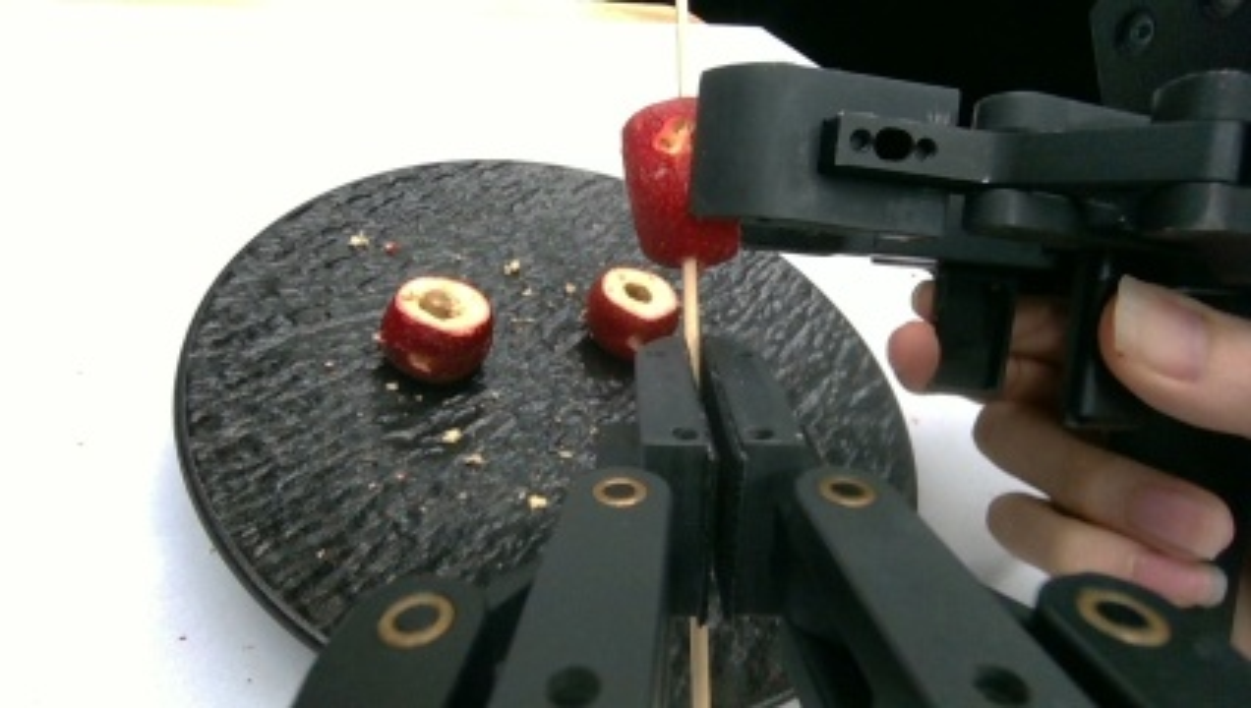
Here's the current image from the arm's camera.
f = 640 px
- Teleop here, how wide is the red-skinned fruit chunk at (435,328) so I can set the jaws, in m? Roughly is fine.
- Just about 0.03 m.
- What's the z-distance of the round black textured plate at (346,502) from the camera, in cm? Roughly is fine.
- Close to 15 cm.
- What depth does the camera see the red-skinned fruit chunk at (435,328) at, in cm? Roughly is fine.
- Looks like 17 cm.
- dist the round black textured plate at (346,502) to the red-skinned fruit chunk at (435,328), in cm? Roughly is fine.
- I get 5 cm.
